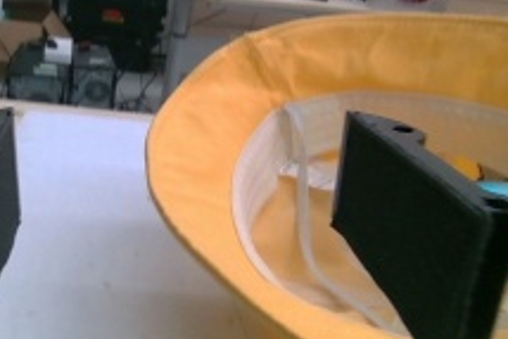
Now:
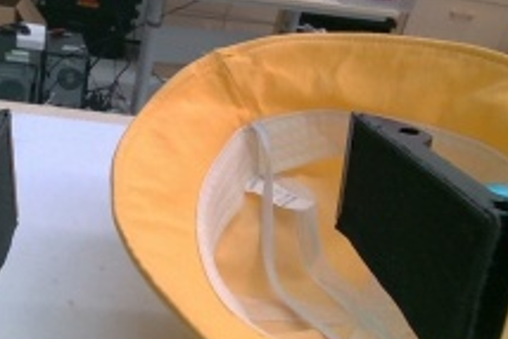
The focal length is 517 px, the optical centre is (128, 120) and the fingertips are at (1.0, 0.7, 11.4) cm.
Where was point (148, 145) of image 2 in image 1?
[181, 126]
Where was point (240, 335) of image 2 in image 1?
[283, 299]
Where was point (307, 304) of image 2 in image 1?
[347, 288]
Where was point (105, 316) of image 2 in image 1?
[141, 297]
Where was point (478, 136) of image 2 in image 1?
out of view
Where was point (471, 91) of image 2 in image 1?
out of view
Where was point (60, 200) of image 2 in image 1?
[93, 190]
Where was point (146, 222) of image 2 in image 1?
[182, 196]
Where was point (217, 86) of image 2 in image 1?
[248, 69]
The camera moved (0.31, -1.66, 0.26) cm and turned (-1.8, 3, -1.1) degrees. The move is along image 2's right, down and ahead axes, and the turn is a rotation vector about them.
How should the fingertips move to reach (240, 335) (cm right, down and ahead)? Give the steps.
In image 1: (283, 299)
Lens distortion: small
With the camera's turn undone = (283, 299) rotated by (1.8, -3, 1.1) degrees = (249, 281)
Shift in y = 281 − 335 = -54 px
Pixels from centre = 281 − 120 = 161 px
Depth = (focal length × move down − pixels from centre × move ahead) ÷ shift = (517 × (-1.66) − 161 × 0.26) ÷ (-54) = (-858.22 − 41.86) ÷ (-54) = -900.08 ÷ (-54) = 16.7 cm
Right of the camera = (x − centre x) × depth ÷ focal length = (240 − 128) × 16.7 ÷ 517 = 3.6 cm
Down from the camera = (y − centre y) × depth ÷ focal length = (335 − 120) × 16.7 ÷ 517 = 6.9 cm
Offset = (right, down, depth) − fingertips = (3.6, 6.9, 16.7) − (1.0, 0.7, 11.4) = (2.6, 6.2, 5.3) cm
Would closing now pinch that exact spot? no
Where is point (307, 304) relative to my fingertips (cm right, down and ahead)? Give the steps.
In image 1: (347, 288)
Lens distortion: small
With the camera's turn undone = (347, 288) rotated by (1.8, -3, 1.1) degrees = (311, 271)
Shift in y = 271 − 304 = -33 px
Pixels from centre = 271 − 120 = 151 px
Depth = (focal length × move down − pixels from centre × move ahead) ÷ shift = (517 × (-1.66) − 151 × 0.26) ÷ (-33) = (-858.22 − 39.26) ÷ (-33) = -897.48 ÷ (-33) = 27.2 cm
Right of the camera = (x − centre x) × depth ÷ focal length = (307 − 128) × 27.2 ÷ 517 = 9.4 cm
Down from the camera = (y − centre y) × depth ÷ focal length = (304 − 120) × 27.2 ÷ 517 = 9.7 cm
Offset = (right, down, depth) − fingertips = (9.4, 9.7, 27.2) − (1.0, 0.7, 11.4) = (8.4, 9.0, 15.8) cm
Would closing now pinch that exact spot? no
